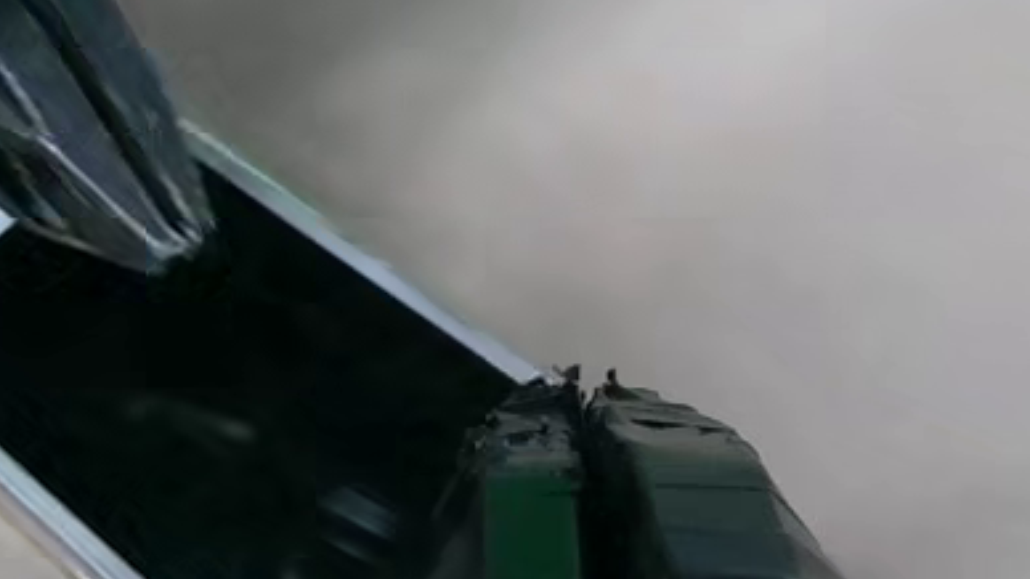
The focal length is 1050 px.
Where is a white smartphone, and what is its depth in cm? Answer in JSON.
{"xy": [224, 439], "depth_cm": 14.3}
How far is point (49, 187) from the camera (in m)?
0.11
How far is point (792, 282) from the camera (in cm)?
16.2
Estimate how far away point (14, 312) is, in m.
0.15
